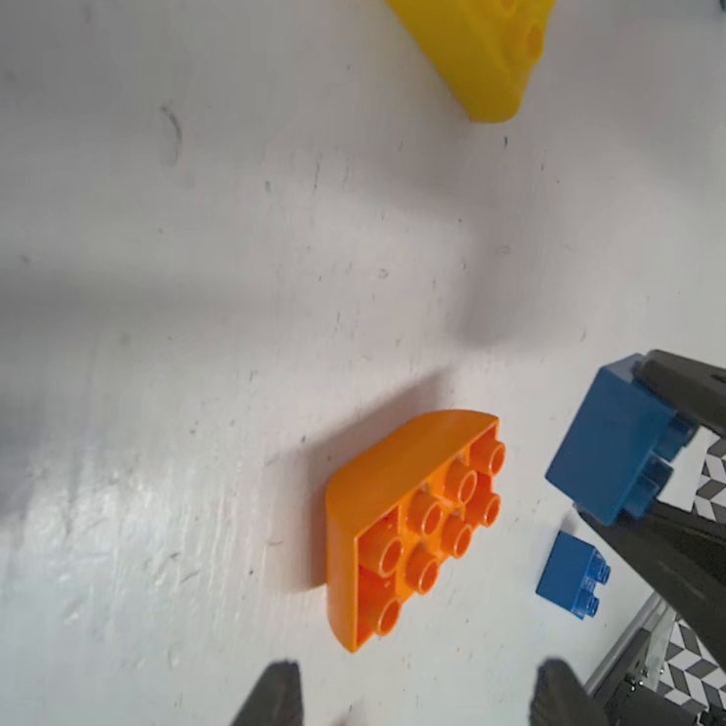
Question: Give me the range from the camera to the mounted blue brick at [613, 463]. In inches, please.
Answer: Approx. 6.4 inches.

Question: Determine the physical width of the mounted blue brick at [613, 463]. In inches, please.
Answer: Approx. 1.1 inches.

